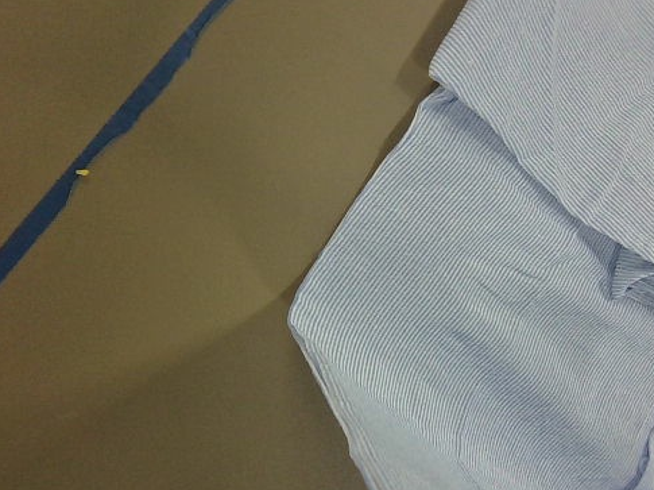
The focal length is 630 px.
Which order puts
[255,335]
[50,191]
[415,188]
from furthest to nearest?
[415,188] > [255,335] > [50,191]

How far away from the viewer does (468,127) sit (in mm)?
364

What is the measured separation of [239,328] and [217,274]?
0.031 meters

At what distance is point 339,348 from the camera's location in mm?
346

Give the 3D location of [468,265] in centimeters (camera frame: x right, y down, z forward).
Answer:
(8.4, 1.2, 36.6)

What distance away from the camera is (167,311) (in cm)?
32.0

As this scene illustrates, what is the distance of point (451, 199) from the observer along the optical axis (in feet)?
1.193

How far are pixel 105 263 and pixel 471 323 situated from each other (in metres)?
0.204

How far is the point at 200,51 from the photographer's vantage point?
31.7 cm

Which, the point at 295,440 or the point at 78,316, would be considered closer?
the point at 78,316

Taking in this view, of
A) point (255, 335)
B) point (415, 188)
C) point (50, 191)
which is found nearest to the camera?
point (50, 191)

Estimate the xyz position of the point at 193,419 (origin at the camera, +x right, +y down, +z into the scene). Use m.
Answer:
(-0.069, 0.090, 0.327)

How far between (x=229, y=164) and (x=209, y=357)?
0.100 m

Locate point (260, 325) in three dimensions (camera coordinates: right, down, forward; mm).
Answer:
(-35, 43, 335)

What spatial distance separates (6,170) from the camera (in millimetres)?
294

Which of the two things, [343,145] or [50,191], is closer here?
[50,191]

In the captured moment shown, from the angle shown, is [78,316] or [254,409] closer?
[78,316]

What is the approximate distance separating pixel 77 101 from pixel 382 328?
0.194 m

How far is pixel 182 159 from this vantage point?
31.8cm

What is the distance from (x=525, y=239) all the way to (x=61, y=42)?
0.885 ft

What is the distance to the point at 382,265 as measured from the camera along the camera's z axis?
0.353 meters

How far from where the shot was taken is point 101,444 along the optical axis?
0.315 m

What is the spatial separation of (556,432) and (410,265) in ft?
0.484
